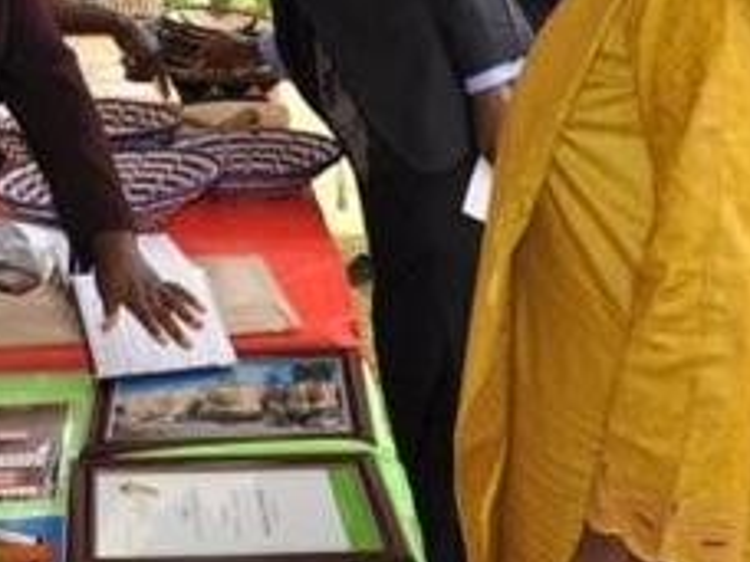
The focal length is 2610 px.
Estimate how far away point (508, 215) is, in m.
2.810
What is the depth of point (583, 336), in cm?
281.1
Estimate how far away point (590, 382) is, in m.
2.812
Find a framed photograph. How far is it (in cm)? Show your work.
Position in the image: (231, 517)
Endpoints: (70, 517), (396, 517)
Size in the image = 396 - 70 = 326 px
Physical size ≈ 34.7 cm
Depth = focal length · physical size / size in the image = 2610 · 34.7 / 326 = 277.8 cm
